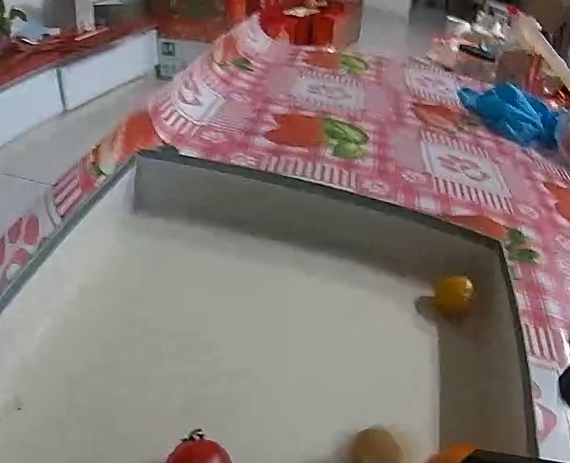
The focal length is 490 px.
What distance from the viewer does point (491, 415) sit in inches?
7.48

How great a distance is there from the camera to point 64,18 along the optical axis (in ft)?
5.68

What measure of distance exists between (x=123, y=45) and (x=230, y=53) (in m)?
1.55

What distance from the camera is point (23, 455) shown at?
0.477ft

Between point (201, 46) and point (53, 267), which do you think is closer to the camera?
point (53, 267)

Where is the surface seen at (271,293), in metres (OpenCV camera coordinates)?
(-0.006, 0.030, 0.238)

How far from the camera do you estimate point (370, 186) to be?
352 mm

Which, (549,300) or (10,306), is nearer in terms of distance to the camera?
(10,306)

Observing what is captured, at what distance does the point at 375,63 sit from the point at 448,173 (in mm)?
311

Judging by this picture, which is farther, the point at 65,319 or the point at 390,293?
the point at 390,293

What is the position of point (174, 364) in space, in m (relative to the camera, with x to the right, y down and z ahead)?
(-0.046, 0.055, 0.194)

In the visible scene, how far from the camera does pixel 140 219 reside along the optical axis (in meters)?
0.27

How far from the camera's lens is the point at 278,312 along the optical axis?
0.748 ft

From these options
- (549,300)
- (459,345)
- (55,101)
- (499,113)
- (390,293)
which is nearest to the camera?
(459,345)

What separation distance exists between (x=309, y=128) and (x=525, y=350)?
0.929ft

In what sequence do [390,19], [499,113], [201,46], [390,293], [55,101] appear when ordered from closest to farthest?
[390,293], [499,113], [55,101], [201,46], [390,19]

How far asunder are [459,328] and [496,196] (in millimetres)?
177

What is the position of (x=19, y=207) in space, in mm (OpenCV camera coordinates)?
(-737, -98, 1235)

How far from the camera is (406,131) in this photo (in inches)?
17.81

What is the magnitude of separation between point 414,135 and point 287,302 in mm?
277

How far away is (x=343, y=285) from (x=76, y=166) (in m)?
0.16

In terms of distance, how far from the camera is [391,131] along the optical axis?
446mm

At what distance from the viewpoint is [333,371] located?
203 millimetres
